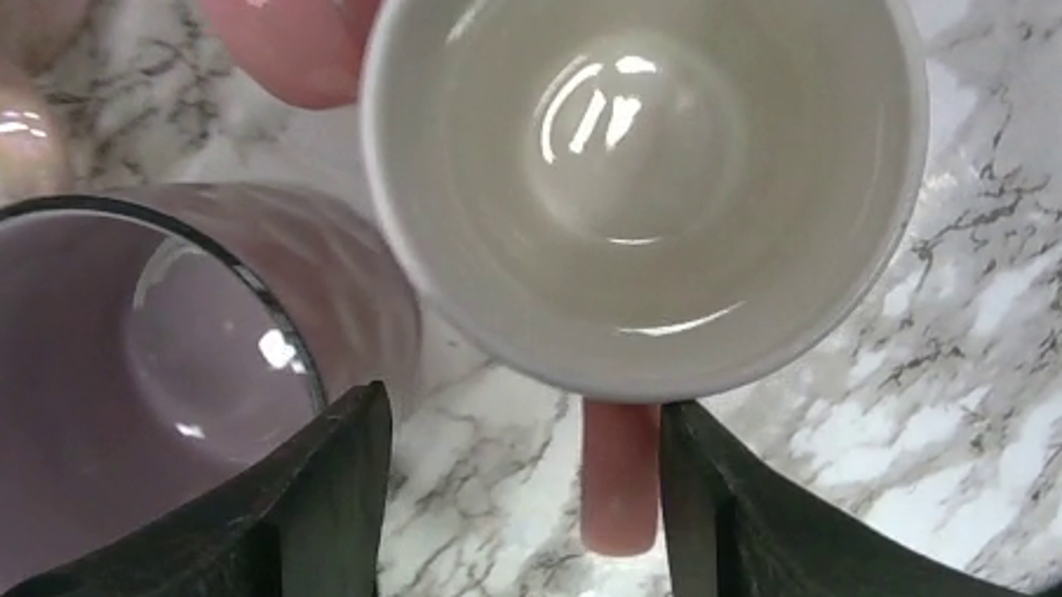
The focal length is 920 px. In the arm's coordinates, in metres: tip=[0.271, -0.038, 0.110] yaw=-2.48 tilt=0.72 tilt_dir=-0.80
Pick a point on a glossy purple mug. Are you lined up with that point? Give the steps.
Glossy purple mug: pixel (97, 356)
Going straight down, the gripper lands at: (573, 313)
Gap right in the picture ≈ -0.120 m
Gap up in the picture ≈ -0.006 m
Picture right, in the arm's axes = (cos(yaw), sin(yaw)) = (cos(-2.48), sin(-2.48)) = (-0.789, -0.614)
Picture up, in the arm's axes = (-sin(yaw), cos(yaw)) = (0.614, -0.789)
Move = gap right × picture right + gap up × picture up = -0.120 × (-0.789, -0.614) + (-0.006) × (0.614, -0.789) = (0.091, 0.078) m
Goal = tip + move = (0.271, -0.038) + (0.091, 0.078) = (0.362, 0.040) m
Length of the move = √(0.091² + 0.078²) = 0.120 m
Lined up (within 0.02 m)? 0.120 ≥ 0.02, so no
